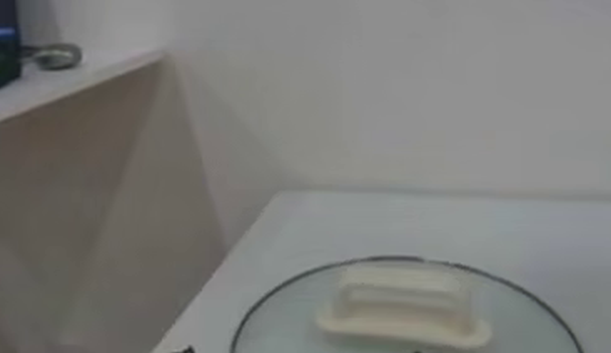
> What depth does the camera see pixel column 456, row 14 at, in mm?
Around 666 mm.
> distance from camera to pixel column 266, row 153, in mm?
Around 787 mm.
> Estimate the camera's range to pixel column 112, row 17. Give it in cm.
Around 78.4 cm.
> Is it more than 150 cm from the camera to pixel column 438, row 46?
No.
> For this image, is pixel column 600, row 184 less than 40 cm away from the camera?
No.
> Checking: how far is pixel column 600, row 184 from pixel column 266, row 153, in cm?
Around 42.7 cm.
